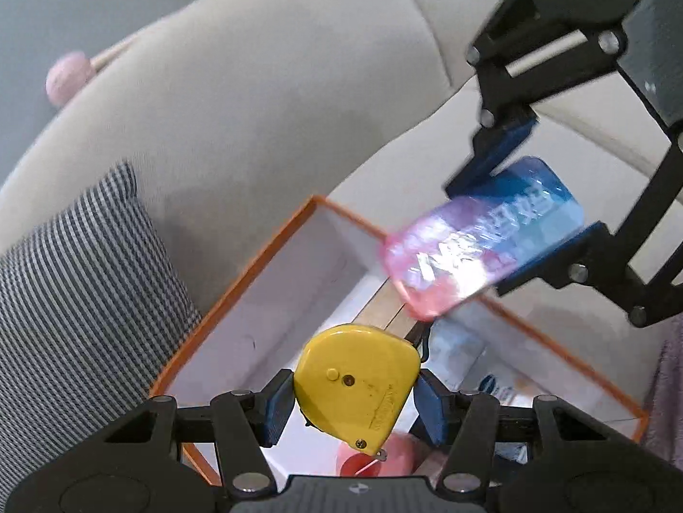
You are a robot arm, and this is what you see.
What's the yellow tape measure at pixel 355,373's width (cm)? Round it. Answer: 4 cm.
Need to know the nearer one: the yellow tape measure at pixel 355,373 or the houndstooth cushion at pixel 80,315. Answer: The yellow tape measure.
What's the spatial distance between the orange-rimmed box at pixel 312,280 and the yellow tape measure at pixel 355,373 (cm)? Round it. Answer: 22 cm.
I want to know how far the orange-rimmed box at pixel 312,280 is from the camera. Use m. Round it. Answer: 0.34 m.
